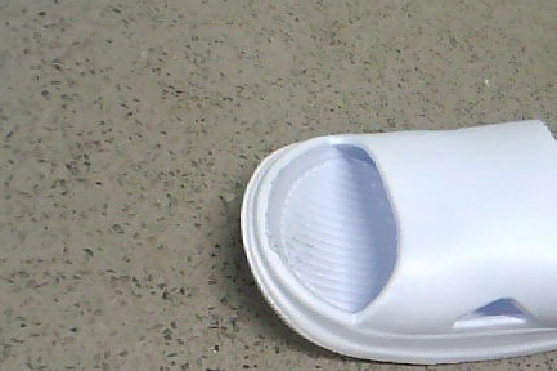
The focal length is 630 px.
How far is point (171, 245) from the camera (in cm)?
22.6
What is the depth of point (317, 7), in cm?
33.3
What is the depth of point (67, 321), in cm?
19.8
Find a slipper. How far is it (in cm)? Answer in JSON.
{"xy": [408, 245], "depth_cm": 21.0}
